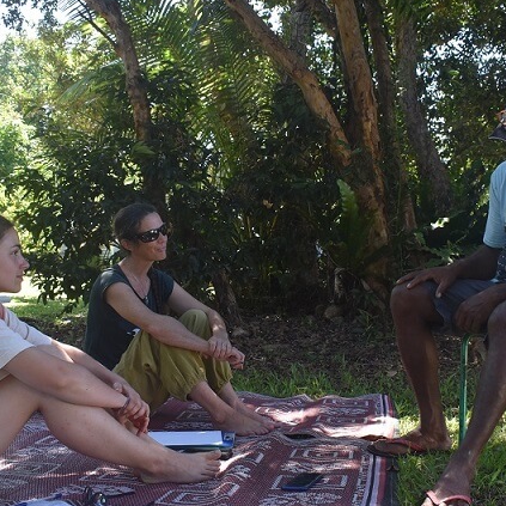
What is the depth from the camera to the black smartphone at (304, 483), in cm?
355.3
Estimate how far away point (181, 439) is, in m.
4.094
